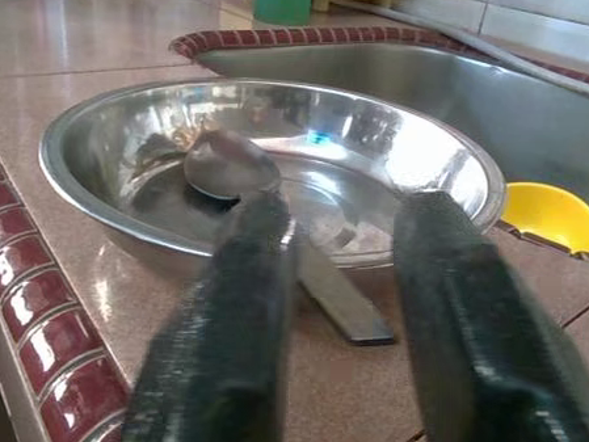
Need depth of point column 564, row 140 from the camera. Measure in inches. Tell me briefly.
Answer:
Close to 19.3 in.
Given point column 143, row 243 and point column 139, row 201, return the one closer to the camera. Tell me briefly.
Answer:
That's point column 143, row 243.
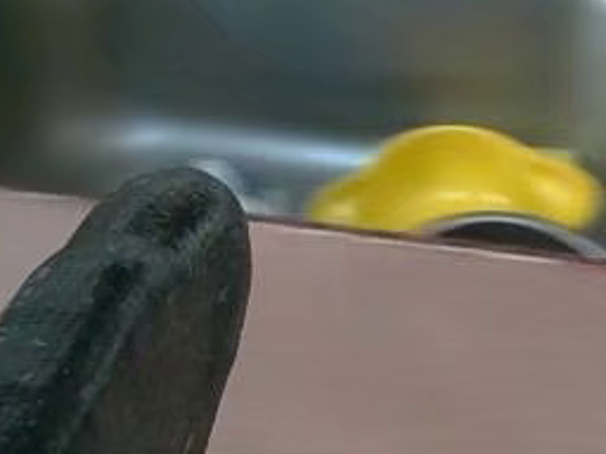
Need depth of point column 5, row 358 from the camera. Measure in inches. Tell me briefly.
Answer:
Close to 2.8 in.
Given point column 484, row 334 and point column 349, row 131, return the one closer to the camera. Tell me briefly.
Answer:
That's point column 484, row 334.
